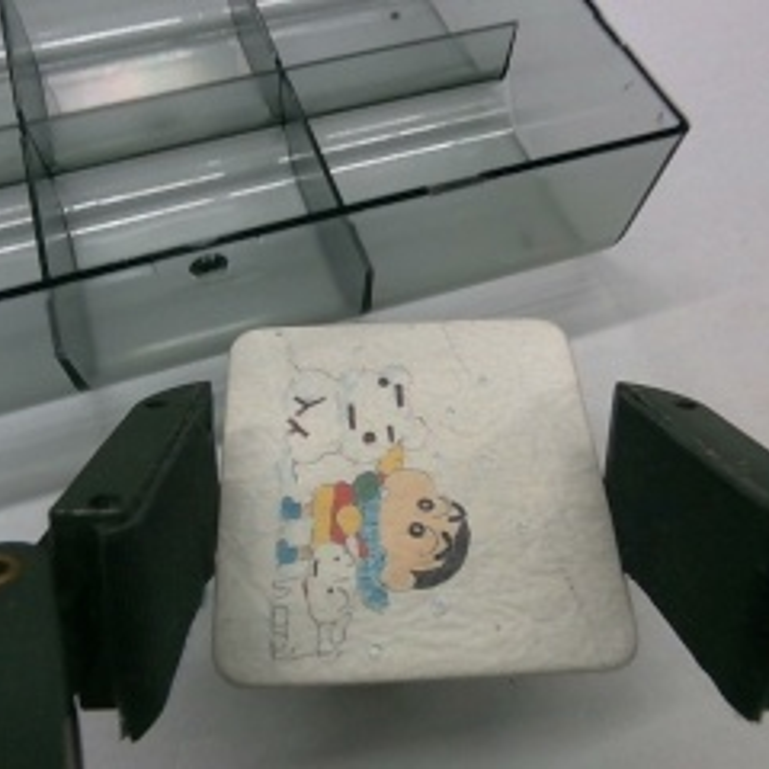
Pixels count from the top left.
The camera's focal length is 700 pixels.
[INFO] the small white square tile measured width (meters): 0.049
